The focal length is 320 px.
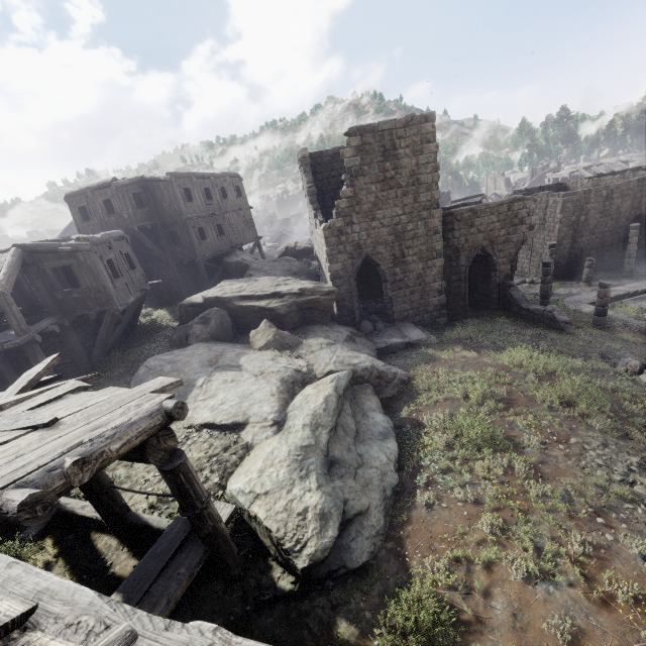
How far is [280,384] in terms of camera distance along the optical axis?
9.84 meters

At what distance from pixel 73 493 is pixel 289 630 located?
571cm

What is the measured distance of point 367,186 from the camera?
15281mm

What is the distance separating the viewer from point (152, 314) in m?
22.6

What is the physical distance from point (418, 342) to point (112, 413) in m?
13.6

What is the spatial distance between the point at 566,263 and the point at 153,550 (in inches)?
1280

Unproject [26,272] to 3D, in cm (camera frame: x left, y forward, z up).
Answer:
(1161, 1266, 200)

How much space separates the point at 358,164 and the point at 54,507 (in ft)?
50.6

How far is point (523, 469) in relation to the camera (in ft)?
24.0

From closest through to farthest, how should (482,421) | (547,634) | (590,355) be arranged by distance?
(547,634), (482,421), (590,355)

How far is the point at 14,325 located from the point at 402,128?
1725 cm

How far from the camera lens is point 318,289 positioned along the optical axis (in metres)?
15.2

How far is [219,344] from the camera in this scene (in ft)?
44.5

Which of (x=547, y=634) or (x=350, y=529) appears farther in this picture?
(x=350, y=529)

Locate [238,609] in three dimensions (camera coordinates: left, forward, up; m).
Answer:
(1.43, 5.48, -4.86)

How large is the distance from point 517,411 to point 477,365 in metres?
3.24

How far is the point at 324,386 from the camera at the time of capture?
9383 millimetres

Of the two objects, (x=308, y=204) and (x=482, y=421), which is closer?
(x=482, y=421)

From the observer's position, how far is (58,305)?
44.2ft

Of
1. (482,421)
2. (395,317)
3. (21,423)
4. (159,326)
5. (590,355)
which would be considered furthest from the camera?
(159,326)

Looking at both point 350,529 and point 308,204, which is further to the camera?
point 308,204

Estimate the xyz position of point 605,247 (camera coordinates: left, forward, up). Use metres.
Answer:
(-23.79, 27.23, 6.34)

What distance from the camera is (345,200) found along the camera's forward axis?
50.2 ft
